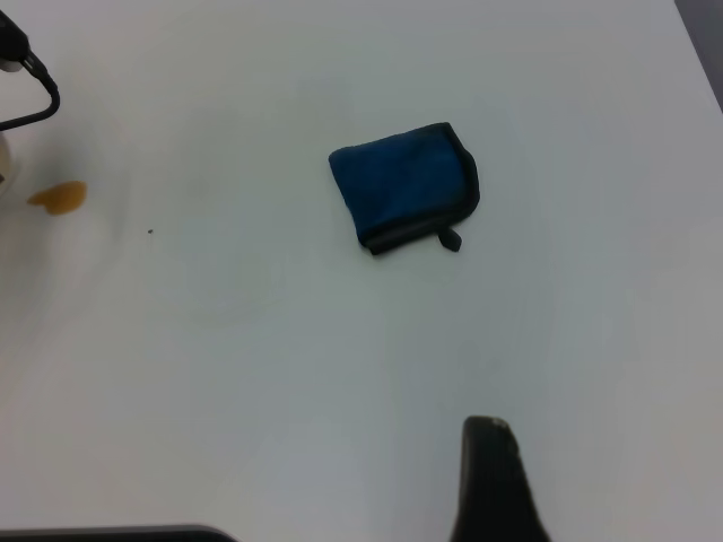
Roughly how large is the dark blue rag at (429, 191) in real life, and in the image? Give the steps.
Real size ≈ 11.1 cm
Edge pixels: (351, 212), (477, 179)
Size in pixels = √((477 − 351)² + (212 − 179)²) = 130 px
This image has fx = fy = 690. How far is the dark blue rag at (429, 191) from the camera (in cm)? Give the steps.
Distance from the camera = focal length × real size / size in pixels = 690 × 11.1 / 130 = 58.9 cm
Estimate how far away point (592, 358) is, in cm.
50.1
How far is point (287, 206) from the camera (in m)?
0.589
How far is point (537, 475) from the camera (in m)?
0.458
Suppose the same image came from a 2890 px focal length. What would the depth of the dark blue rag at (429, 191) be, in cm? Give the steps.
Distance from the camera = focal length × real size / size in pixels = 2890 × 11.1 / 130 = 246.8 cm
